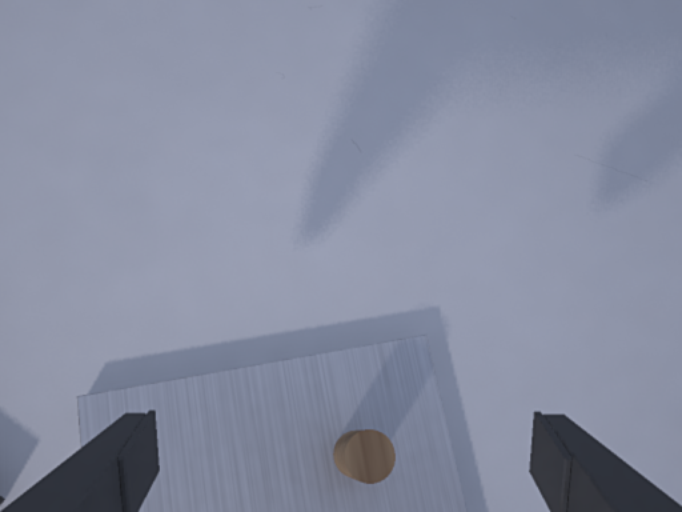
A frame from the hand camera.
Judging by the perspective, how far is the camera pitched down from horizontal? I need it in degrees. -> 71°
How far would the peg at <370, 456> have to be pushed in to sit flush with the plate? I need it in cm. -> 3 cm
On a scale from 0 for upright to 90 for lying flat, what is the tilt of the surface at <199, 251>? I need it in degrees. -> 90°
